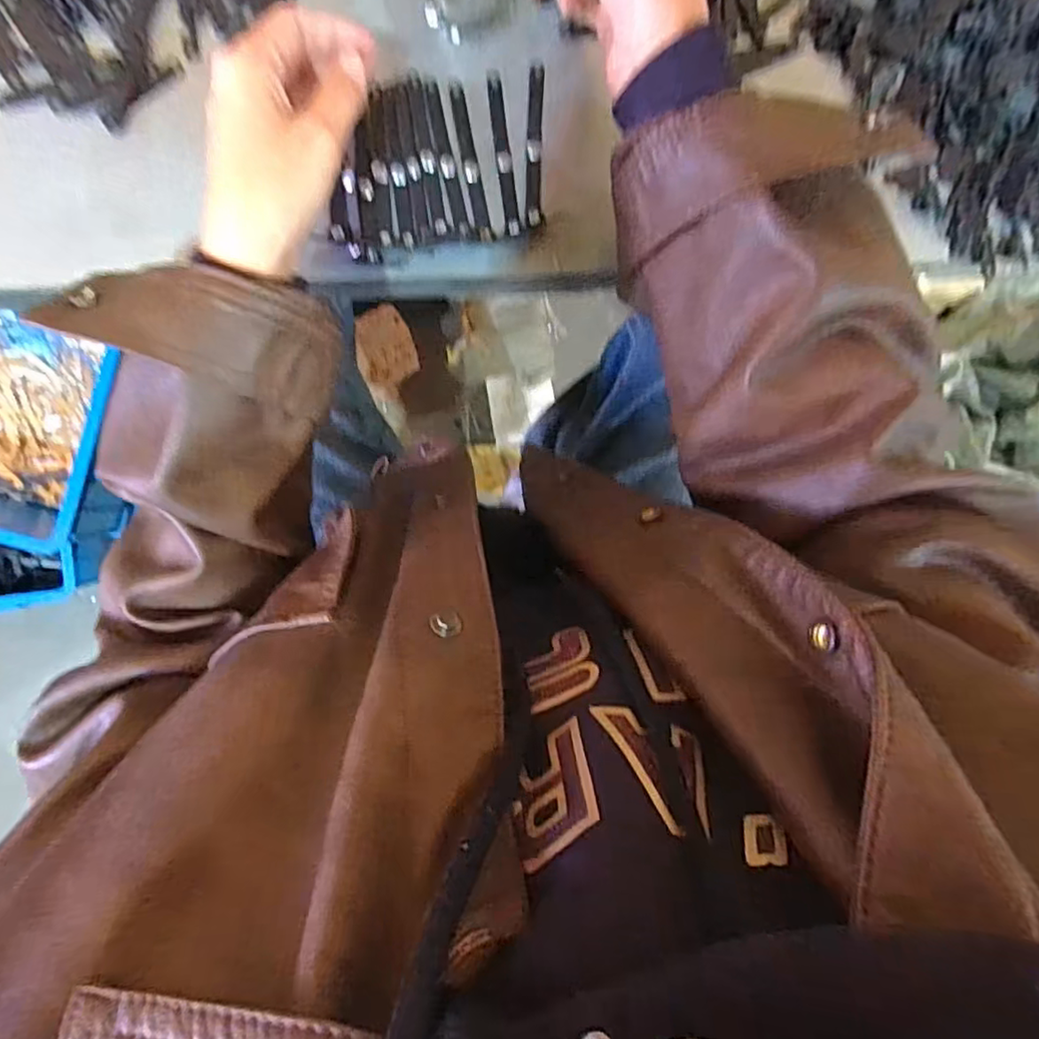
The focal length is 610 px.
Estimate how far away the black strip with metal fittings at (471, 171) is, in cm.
34.5
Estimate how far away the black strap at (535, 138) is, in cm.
34.8
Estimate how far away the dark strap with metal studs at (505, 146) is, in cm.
34.6
